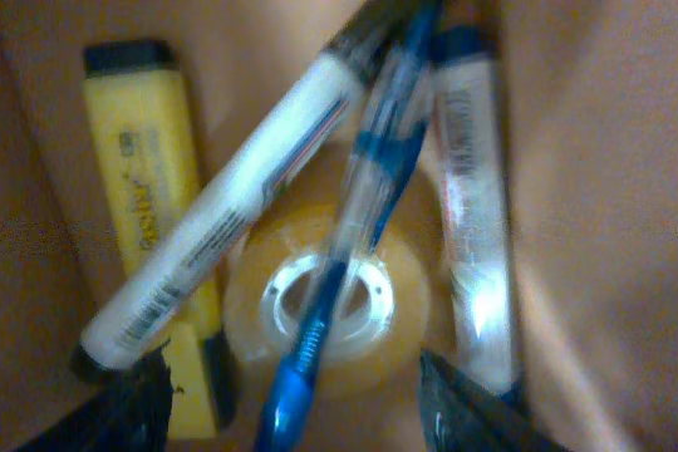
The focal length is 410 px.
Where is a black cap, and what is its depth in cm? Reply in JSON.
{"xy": [119, 57], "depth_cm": 10.2}
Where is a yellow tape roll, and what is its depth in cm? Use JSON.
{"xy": [379, 327], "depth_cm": 11.3}
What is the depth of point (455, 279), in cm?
11.5
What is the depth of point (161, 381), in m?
0.09
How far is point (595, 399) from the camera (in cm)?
13.5
